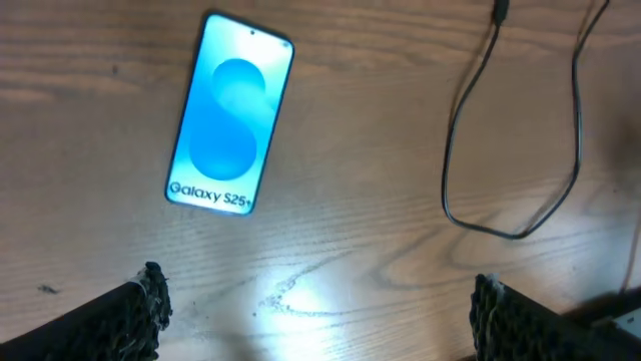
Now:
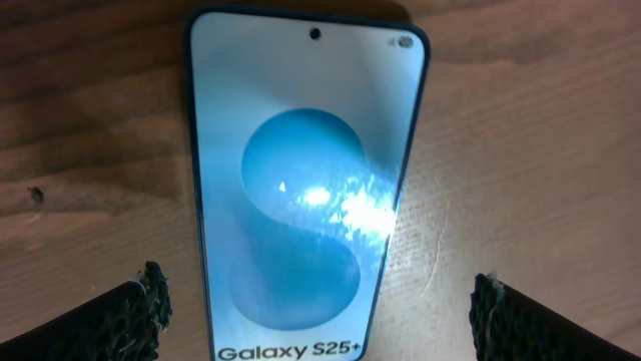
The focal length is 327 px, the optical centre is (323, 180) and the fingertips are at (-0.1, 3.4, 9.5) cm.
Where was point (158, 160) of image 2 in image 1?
[175, 67]
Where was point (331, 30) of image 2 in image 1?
[258, 33]
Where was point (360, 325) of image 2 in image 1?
[252, 186]
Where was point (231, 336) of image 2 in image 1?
[181, 175]
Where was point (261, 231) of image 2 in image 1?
[215, 112]
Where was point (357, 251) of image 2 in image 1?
[257, 138]
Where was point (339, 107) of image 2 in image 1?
[257, 63]
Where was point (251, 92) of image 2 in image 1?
[224, 47]
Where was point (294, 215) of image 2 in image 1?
[231, 108]
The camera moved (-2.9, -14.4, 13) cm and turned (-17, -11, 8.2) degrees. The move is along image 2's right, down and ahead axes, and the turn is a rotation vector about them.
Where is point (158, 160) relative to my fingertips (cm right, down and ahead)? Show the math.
In image 1: (175, 67)
Lens distortion: small
Without the rotation = (175, 67) rotated by (17, 11, -8.2) degrees = (207, -22)
Parallax in y = -22 - 160 = -182 px
Pixels from centre = -22 - 180 = -202 px
Depth = (focal length * move down - pixels from centre * move ahead) / parallax = (327 * (-14.4) - (-202) * 13) / (-182) = (-4708.8 - (-2626)) / (-182) = -2082.8 / (-182) = 11.4 cm
Right of the camera = (x - centre x) * depth / focal length = (158 - 323) * 11.4 / 327 = -5.8 cm
Down from the camera = (y - centre y) * depth / focal length = (160 - 180) * 11.4 / 327 = -0.7 cm
From the fingertips = (right, down, depth) - fingertips = (-5.8, -0.7, 11.4) - (-0.1, 3.4, 9.5) = (-5.7, -4.1, 1.9) cm
Between the fingers? no
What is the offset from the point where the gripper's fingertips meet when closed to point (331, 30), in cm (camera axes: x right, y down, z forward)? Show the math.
In image 1: (258, 33)
Lens distortion: small
Without the rotation = (258, 33) rotated by (17, 11, -8.2) degrees = (284, -90)
Parallax in y = -90 - 30 = -120 px
Pixels from centre = -90 - 180 = -270 px
Depth = (focal length * move down - pixels from centre * move ahead) / parallax = (327 * (-14.4) - (-270) * 13) / (-120) = (-4708.8 - (-3510)) / (-120) = -1198.8 / (-120) = 10.0 cm
Right of the camera = (x - centre x) * depth / focal length = (331 - 323) * 10.0 / 327 = 0.2 cm
Down from the camera = (y - centre y) * depth / focal length = (30 - 180) * 10.0 / 327 = -4.6 cm
From the fingertips = (right, down, depth) - fingertips = (0.2, -4.6, 10.0) - (-0.1, 3.4, 9.5) = (0.3, -8.0, 0.5) cm
Between the fingers? no
